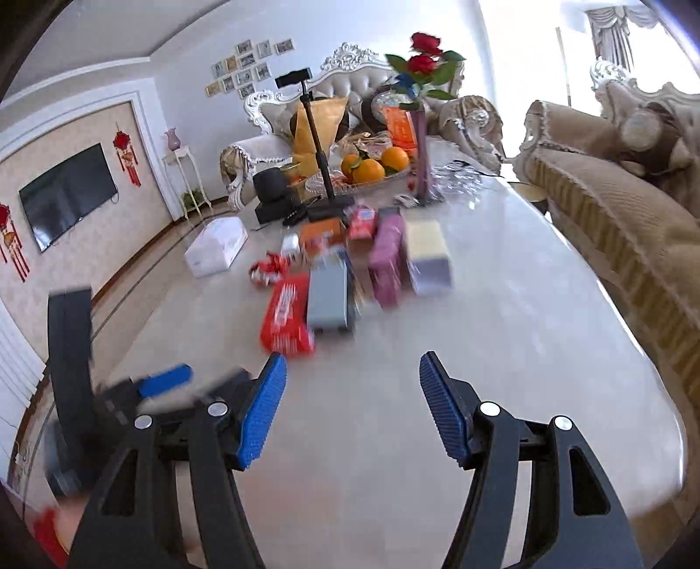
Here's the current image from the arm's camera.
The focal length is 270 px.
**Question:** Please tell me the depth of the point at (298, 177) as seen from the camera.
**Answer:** Roughly 0.68 m

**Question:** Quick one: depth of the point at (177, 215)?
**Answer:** Roughly 2.98 m

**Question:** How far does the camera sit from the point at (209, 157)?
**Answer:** Roughly 2.74 m

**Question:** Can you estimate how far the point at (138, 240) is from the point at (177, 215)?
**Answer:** Roughly 0.72 m

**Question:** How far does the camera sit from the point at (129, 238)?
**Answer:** Roughly 2.29 m

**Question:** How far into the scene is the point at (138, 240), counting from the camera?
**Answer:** Roughly 2.43 m

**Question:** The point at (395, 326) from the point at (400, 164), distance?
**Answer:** Roughly 0.46 m

